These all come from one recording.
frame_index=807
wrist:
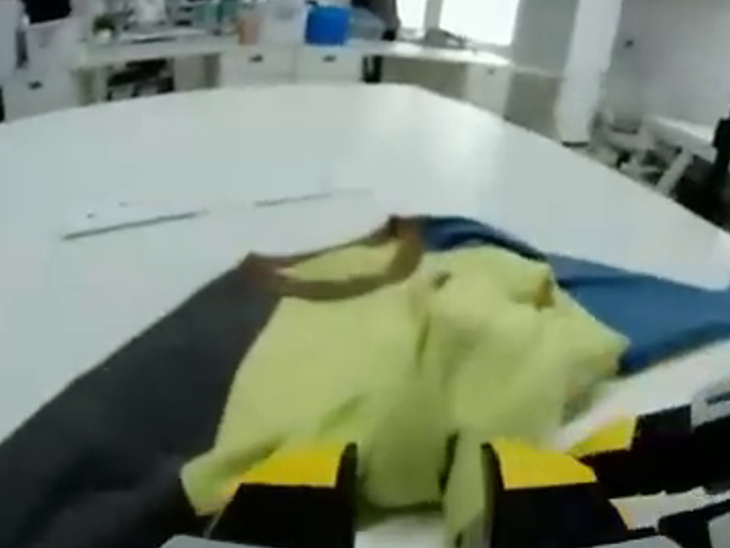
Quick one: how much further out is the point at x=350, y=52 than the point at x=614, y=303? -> 192.3 centimetres
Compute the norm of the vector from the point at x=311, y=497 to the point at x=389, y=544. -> 8.1 centimetres
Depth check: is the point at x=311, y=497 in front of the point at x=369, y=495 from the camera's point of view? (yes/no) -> Yes
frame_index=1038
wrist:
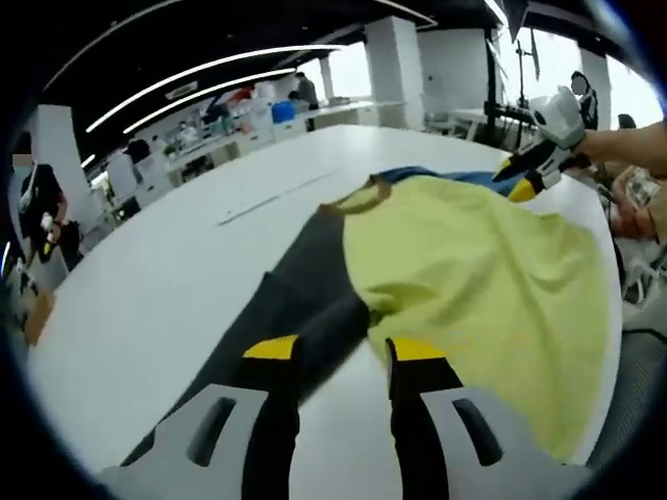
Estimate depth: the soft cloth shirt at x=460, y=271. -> 19.0 centimetres
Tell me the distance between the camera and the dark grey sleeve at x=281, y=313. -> 18.8 centimetres
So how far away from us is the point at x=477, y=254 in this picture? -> 20.4 centimetres
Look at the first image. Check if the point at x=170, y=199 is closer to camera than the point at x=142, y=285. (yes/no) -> No
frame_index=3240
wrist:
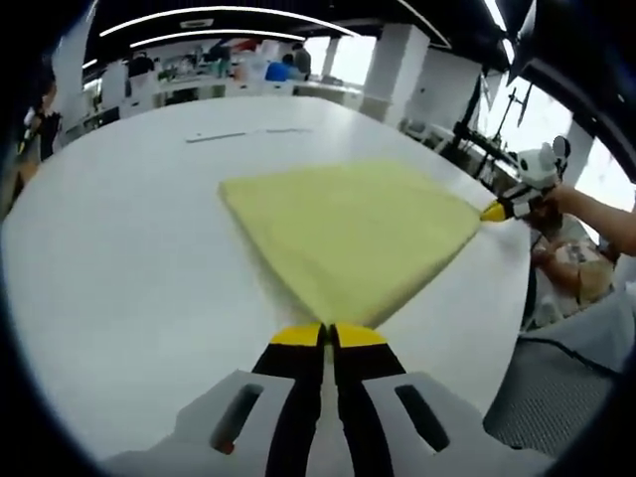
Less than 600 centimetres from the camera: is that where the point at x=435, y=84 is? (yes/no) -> Yes
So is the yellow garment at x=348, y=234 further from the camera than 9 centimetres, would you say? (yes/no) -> Yes
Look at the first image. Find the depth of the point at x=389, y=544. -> 14.1 centimetres
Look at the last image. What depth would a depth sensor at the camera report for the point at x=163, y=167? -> 24.7 centimetres
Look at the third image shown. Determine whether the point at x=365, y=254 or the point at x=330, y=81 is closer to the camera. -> The point at x=365, y=254
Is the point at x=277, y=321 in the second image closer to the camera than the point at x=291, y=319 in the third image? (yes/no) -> No
